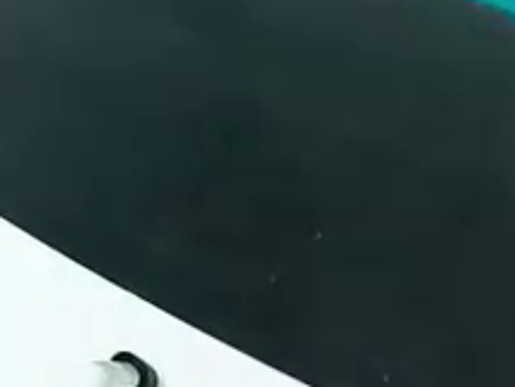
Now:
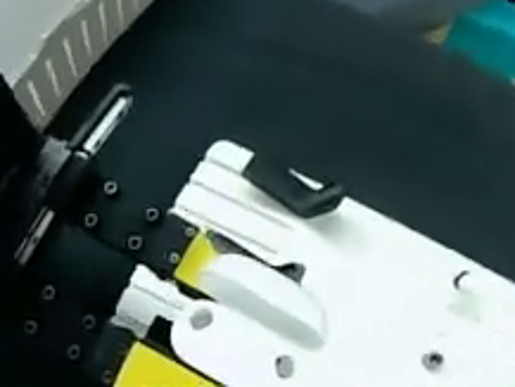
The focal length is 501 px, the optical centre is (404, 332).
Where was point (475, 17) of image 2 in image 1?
out of view
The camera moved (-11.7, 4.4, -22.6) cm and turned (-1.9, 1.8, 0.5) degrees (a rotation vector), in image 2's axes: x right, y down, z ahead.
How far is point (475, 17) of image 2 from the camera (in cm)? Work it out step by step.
Match in image 1: out of view, so can't triangulate
Depth ≈ 99.2 cm
